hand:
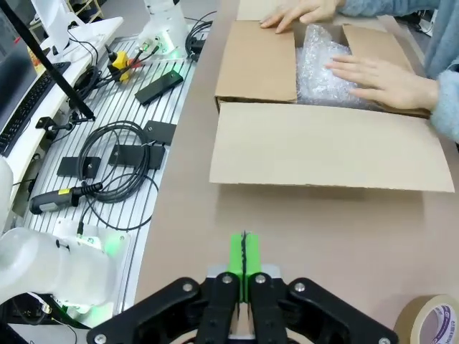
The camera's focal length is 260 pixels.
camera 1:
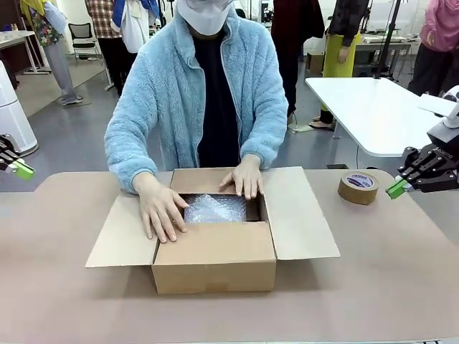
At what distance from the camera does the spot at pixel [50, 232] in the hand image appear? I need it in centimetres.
roughly 56.6 cm
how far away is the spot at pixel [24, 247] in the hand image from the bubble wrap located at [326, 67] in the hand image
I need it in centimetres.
roughly 56.6 cm
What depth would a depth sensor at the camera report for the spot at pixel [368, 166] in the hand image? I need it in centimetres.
roughly 28.7 cm
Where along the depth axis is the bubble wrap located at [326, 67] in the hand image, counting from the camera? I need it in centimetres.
roughly 38.2 cm
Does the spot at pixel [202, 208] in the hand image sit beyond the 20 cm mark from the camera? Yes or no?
yes
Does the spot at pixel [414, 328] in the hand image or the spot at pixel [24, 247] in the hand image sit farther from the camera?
the spot at pixel [24, 247] in the hand image
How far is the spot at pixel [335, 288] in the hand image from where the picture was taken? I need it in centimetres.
roughly 32.4 cm
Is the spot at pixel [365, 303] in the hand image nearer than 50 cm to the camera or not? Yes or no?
yes
